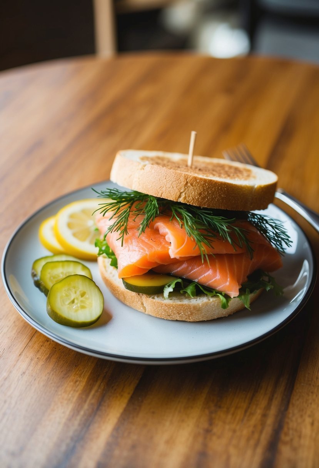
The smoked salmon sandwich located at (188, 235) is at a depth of 44 cm.
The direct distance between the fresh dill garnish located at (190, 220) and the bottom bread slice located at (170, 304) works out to 6 cm.
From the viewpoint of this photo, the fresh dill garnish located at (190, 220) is 45 cm away.
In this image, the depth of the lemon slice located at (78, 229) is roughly 51 cm.
